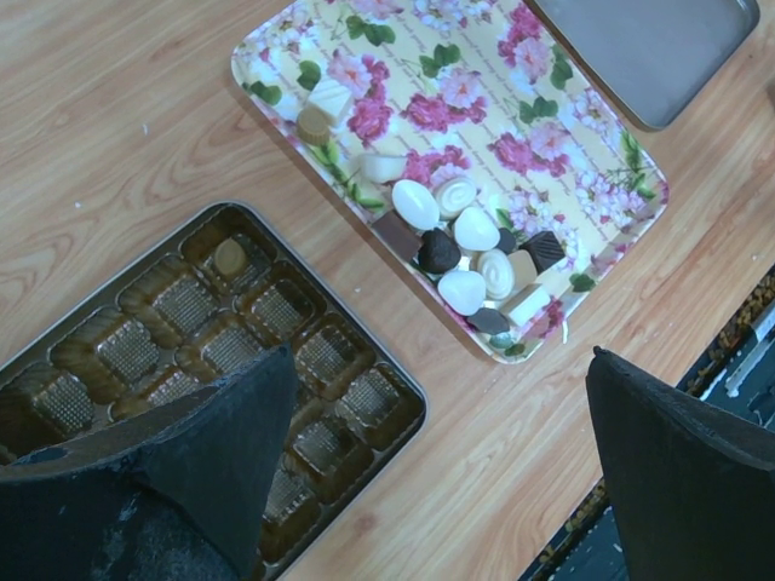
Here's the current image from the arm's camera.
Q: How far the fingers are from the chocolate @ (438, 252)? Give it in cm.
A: 22.7
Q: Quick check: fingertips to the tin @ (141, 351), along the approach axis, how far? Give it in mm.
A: 96
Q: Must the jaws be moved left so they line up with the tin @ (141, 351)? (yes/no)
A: Yes.
